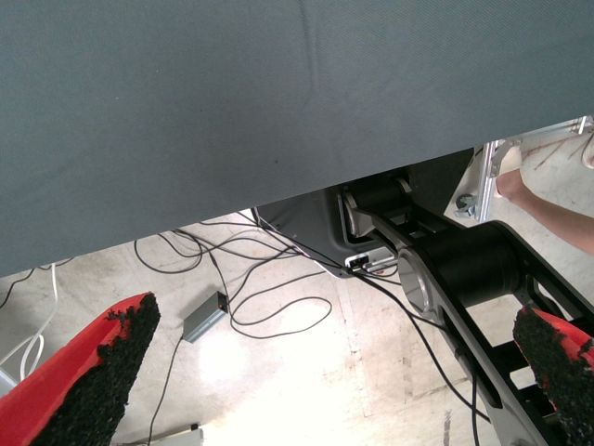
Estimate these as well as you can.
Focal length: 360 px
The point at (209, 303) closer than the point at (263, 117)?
nope

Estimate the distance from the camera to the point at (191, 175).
around 244 millimeters

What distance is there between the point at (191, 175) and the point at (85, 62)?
around 85 millimeters

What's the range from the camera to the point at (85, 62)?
around 195 millimeters

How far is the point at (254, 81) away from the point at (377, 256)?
around 962 millimeters

